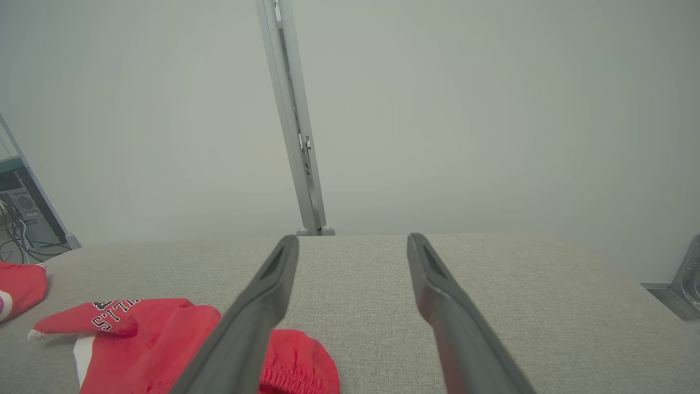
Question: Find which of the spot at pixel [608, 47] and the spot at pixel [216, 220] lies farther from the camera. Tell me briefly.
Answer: The spot at pixel [216, 220] sits farther back.

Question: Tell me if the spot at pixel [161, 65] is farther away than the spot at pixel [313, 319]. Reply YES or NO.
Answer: YES.

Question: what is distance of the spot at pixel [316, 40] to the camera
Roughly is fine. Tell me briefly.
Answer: Around 586 millimetres.

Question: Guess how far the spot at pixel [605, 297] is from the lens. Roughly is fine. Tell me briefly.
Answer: About 294 millimetres from the camera.

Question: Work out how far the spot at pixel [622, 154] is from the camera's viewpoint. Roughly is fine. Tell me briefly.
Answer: The spot at pixel [622, 154] sits about 568 millimetres away.

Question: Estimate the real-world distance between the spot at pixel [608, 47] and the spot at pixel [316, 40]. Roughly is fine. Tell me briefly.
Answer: It comes to 583 millimetres.

